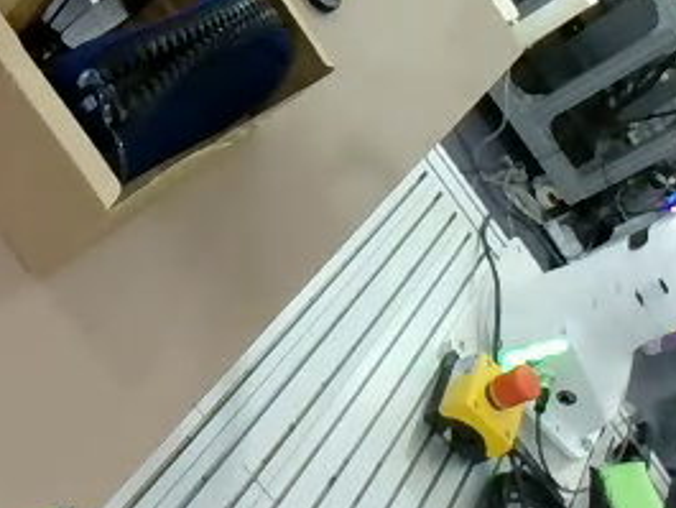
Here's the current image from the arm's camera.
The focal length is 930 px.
From the camera's point of view, is the surface at (x=386, y=118) more than 180 centimetres away?

no

From the camera's point of view, is the surface at (x=470, y=49) more than 200 centimetres away?

no

From the camera's point of view, is the surface at (x=371, y=407) more than 200 centimetres away?

no

